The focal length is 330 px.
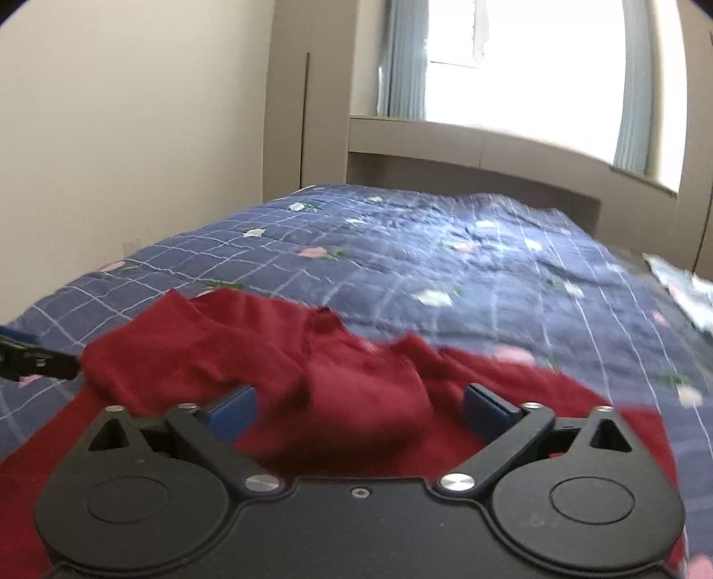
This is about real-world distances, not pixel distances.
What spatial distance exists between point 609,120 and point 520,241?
181.2cm

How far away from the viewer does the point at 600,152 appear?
1.591 meters

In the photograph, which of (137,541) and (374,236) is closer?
(137,541)

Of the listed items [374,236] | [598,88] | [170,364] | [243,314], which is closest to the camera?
[170,364]

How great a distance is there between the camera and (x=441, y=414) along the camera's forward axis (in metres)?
0.220

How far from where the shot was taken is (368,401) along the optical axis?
20.5cm

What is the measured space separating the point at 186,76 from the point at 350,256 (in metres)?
1.391

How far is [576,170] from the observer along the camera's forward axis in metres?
1.315

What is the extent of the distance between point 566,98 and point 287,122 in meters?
1.797

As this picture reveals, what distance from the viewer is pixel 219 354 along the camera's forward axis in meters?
0.258

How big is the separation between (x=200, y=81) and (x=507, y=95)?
1.844 metres

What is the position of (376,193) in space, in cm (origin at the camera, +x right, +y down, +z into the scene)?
(5.0, -38.4, 109.8)

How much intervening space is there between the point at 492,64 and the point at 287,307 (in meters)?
2.302

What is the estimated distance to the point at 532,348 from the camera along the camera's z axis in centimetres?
32.4

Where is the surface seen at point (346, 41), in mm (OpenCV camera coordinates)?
(-85, -1440, 1389)

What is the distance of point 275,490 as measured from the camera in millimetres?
54

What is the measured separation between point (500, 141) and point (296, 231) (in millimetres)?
1294

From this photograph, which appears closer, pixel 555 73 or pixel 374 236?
pixel 374 236

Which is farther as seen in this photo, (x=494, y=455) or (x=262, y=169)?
(x=262, y=169)

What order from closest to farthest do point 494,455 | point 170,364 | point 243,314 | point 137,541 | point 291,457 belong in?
point 137,541, point 494,455, point 291,457, point 170,364, point 243,314

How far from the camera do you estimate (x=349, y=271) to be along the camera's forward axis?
1.628ft

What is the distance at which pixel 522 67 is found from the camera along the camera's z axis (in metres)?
1.600

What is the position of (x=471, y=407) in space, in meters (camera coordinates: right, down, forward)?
(0.045, 0.041, 0.127)
